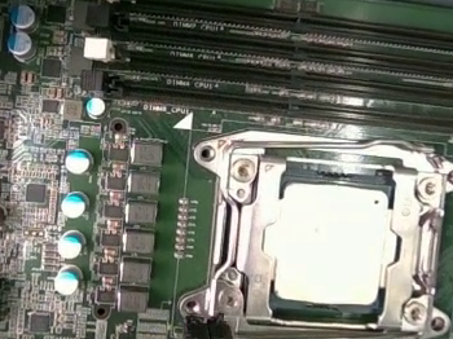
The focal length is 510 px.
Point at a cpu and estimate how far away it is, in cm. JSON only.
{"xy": [328, 242], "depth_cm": 18.4}
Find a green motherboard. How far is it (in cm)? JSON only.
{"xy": [29, 175], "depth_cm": 18.3}
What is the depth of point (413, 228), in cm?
18.7
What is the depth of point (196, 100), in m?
0.19
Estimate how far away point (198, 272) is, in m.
0.19
